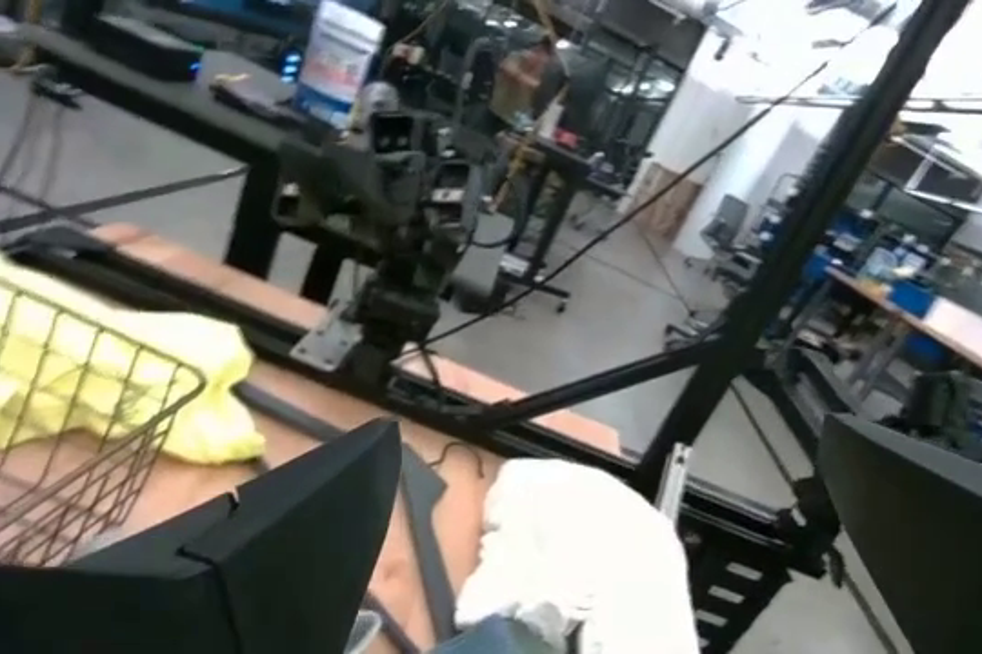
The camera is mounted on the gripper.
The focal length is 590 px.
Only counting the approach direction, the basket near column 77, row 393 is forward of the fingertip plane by 26.7 cm.
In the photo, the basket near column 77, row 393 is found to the left of the gripper.
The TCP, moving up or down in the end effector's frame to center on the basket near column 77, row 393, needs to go 12.2 cm down.
